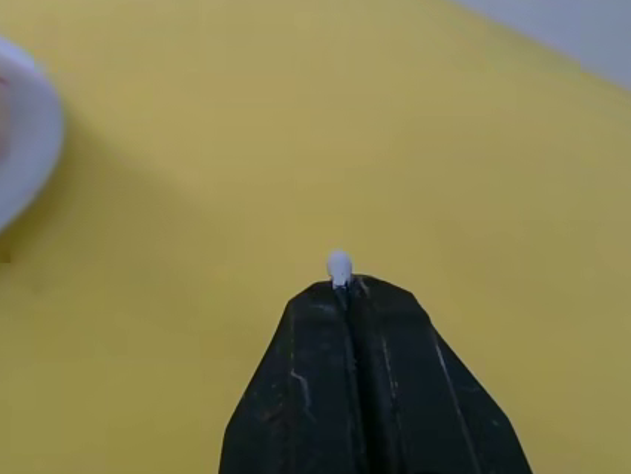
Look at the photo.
**Please tell me the depth of the match seen at (339, 266) as seen from the camera.**
9.9 cm.

**Looking at this photo, what's the depth of the spot at pixel (312, 294)?**
8.6 cm.

**what's the real distance the match seen at (339, 266) to the spot at pixel (444, 403)**
3.7 cm.

**i need the depth for the spot at pixel (456, 397)**
6.7 cm.

**Which object, the spot at pixel (2, 202) or the spot at pixel (607, 82), has more distance to the camera?**
The spot at pixel (607, 82).

**Judging from the image, how far is the spot at pixel (2, 202) from the spot at pixel (49, 283)?**
2.4 cm.

